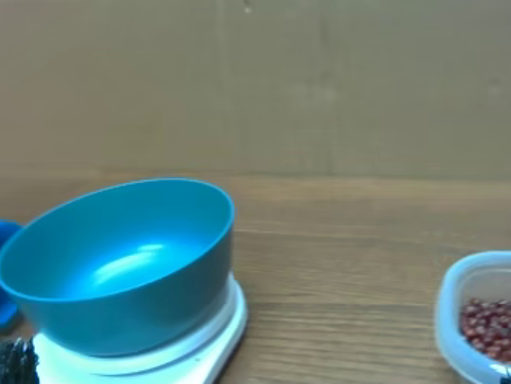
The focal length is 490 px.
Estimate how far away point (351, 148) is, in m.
0.634
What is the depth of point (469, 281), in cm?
31.5
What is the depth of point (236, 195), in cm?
63.5
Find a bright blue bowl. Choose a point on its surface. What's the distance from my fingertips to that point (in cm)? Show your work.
Where the fingertips would meet: pixel (277, 367), depth ≈ 9.5 cm
Bright blue bowl: pixel (112, 266), depth ≈ 41.7 cm
Forward = object depth - fingertip depth = 41.7 - 9.5 = 32.2 cm
Right of the fingertips ≈ -14.1 cm
Down from the fingertips ≈ 3.3 cm
Straight-line distance = √(forward² + right² + down²) = √(32.2² + (-14.1)² + 3.3²) = 35.3 cm
